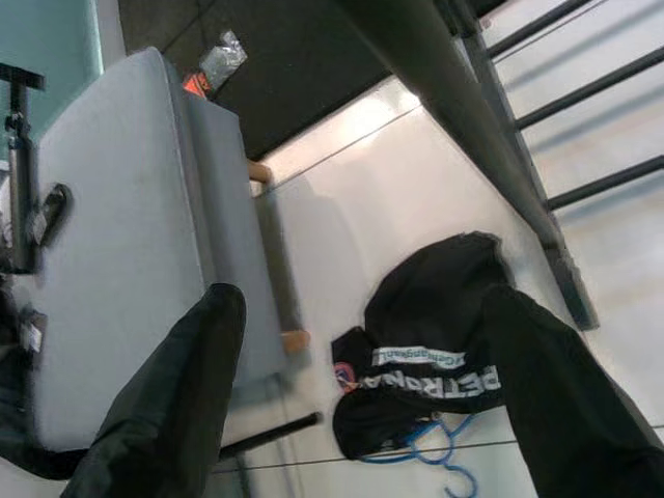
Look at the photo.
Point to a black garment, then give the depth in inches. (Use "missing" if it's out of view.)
(x=436, y=352), 23.9 inches
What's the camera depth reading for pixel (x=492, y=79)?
20.4 inches
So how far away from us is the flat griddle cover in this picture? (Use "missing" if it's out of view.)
missing
